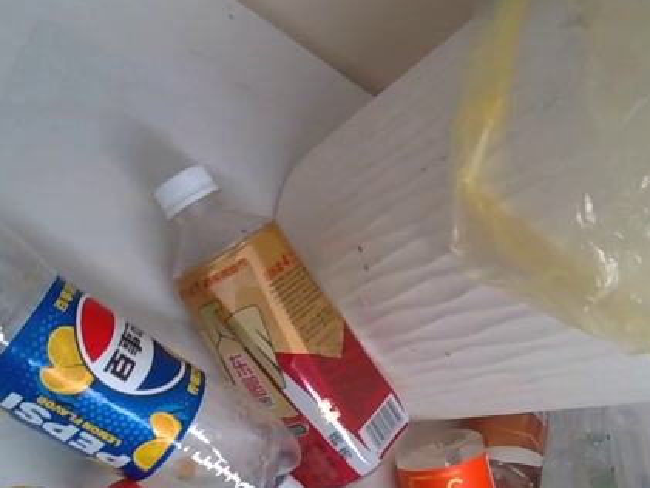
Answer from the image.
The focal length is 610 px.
Prompt: Depth to the pale yellow bin at <624, 153>, please. Measure in centimeters. Roughly is fine.
Response: 21 cm.

Prompt: Determine the additional camera distance of the surface at <300, 284> over the surface at <22, 403>. Measure in centimeters. Roughly is fine.
Response: 8 cm.

Prompt: Give me the depth of the Pepsi bottle at <84, 385>. Measure in centimeters. Roughly is fine.
Response: 23 cm.

Prompt: Out of the surface at <280, 337> and the surface at <365, 79>, which one is the farther away?
Response: The surface at <365, 79>.

Prompt: what depth is the surface at <144, 410> at
Measure in centimeters. Roughly is fine.
Response: 24 cm.

Prompt: Depth estimate for the surface at <433, 189>, please. Measure in centimeters. Roughly is fine.
Response: 29 cm.

Prompt: What is the distance between the pale yellow bin at <624, 153> and the Pepsi bottle at <84, 385>, measured point to point, in centimeters? Roughly is fine.
Response: 21 cm.

Prompt: Give me the depth of the surface at <521, 323>. Measure in centimeters. Roughly is fine.
Response: 27 cm.

